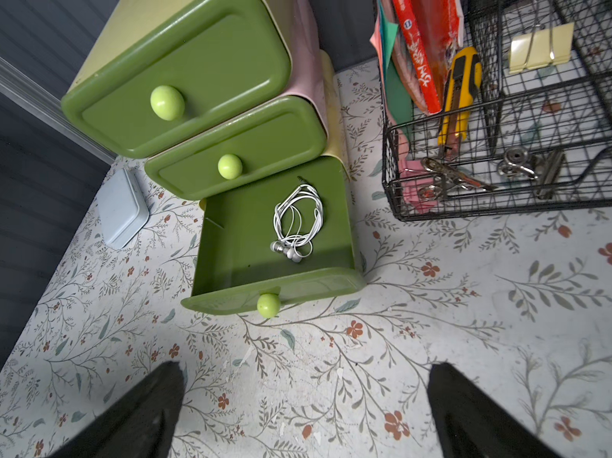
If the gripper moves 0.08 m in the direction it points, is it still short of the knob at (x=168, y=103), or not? yes
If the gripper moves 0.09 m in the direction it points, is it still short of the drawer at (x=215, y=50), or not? yes
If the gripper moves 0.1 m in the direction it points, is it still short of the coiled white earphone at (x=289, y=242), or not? yes
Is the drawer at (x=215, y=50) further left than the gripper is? yes
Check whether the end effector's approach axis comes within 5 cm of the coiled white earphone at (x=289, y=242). no
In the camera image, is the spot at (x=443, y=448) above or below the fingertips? In the camera image, the spot at (x=443, y=448) is below the fingertips.
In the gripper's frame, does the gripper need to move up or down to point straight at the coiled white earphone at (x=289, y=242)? It's down.
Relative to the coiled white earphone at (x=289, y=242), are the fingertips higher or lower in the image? In the image, the fingertips appear lower than the coiled white earphone at (x=289, y=242).
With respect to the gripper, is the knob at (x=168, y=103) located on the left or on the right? The answer is left.
